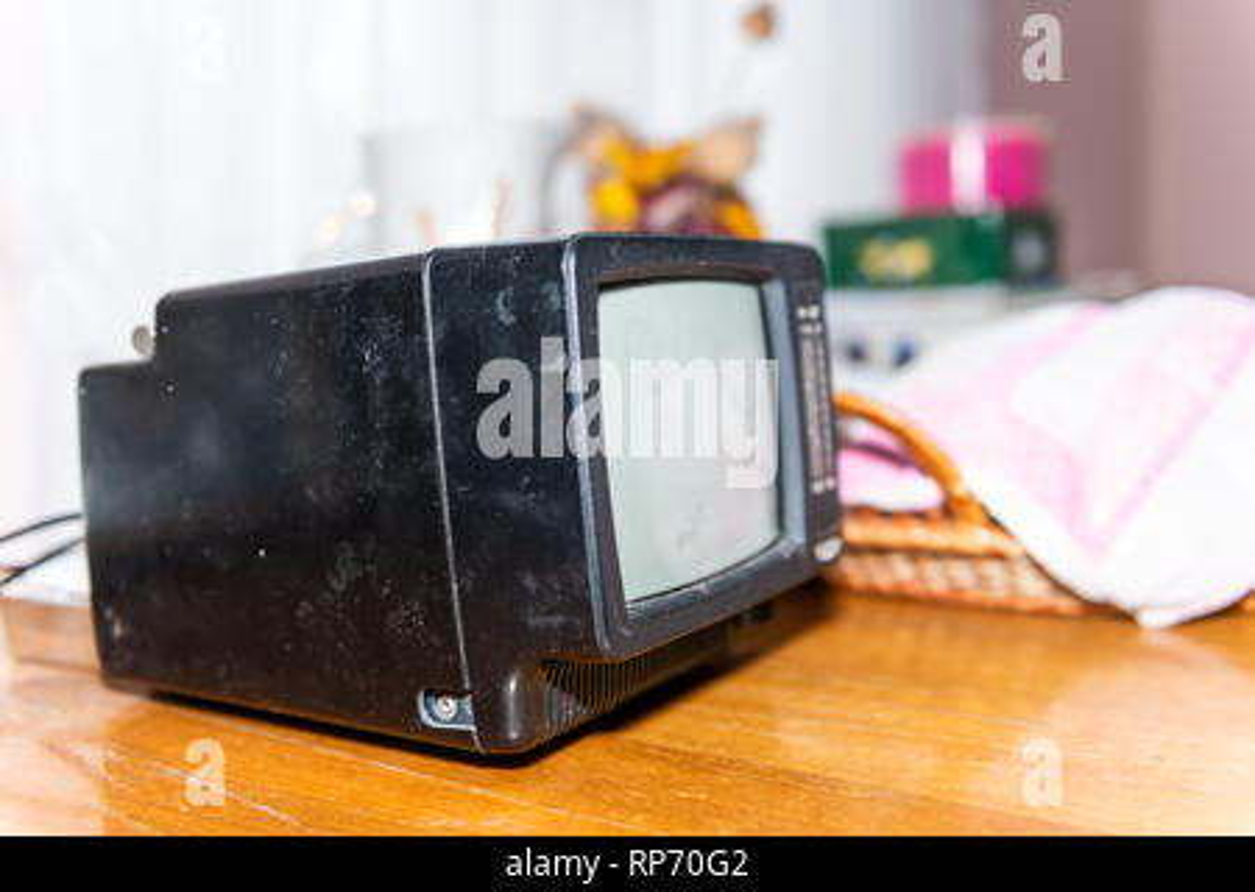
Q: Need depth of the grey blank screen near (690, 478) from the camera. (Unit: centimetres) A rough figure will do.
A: 59
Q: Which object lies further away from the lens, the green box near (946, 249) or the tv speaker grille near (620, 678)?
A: green box
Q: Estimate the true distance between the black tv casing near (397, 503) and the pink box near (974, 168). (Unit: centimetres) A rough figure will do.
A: 68
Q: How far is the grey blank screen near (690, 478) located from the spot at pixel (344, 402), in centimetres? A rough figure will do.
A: 11
